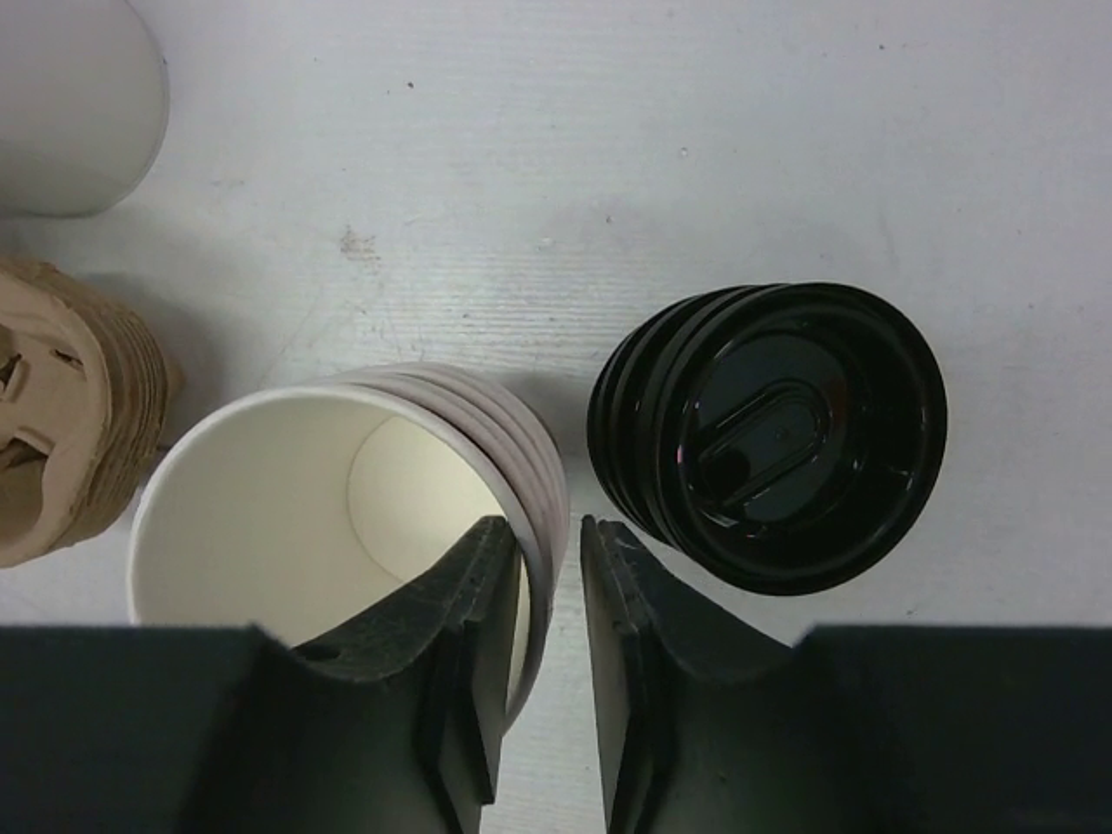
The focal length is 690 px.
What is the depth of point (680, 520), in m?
0.197
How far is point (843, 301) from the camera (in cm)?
18.9
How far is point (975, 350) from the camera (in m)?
0.266
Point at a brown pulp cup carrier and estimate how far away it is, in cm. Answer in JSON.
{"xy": [91, 383], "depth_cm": 23.4}
